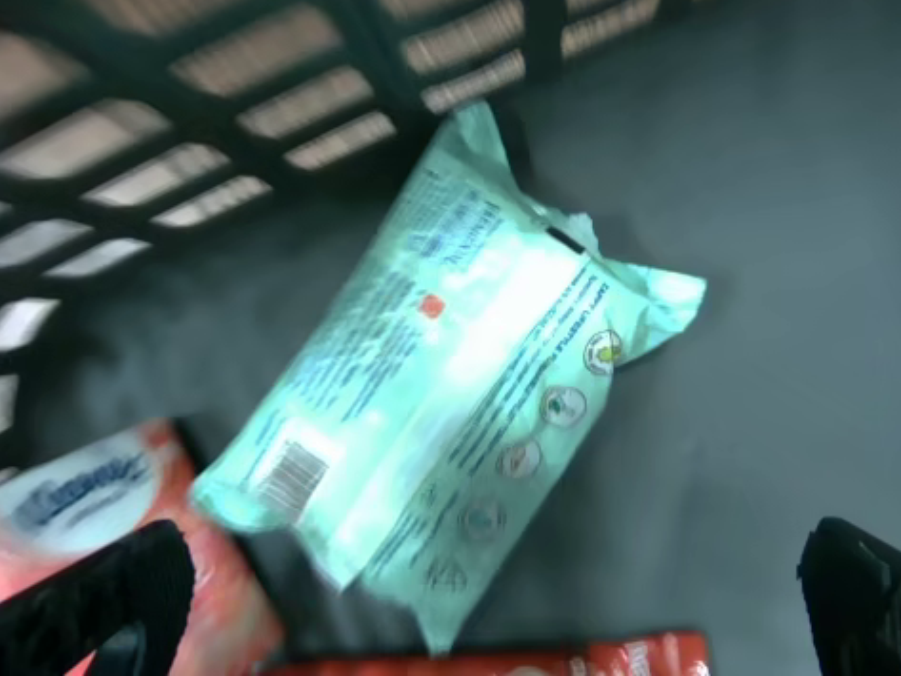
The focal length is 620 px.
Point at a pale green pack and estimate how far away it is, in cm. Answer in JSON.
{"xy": [460, 372], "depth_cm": 15.5}
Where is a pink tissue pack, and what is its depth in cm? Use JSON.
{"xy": [52, 515], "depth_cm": 14.5}
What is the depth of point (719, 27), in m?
0.17
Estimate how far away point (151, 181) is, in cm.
13.5
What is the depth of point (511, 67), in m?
0.15
